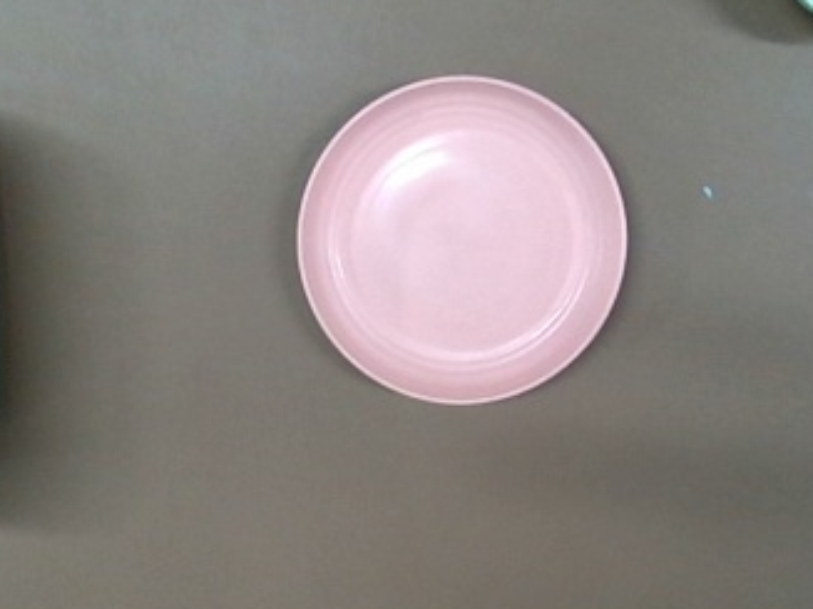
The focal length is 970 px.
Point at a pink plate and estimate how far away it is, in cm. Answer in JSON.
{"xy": [461, 217], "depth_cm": 60.2}
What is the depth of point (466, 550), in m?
0.644
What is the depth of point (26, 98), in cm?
60.8
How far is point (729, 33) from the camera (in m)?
0.572
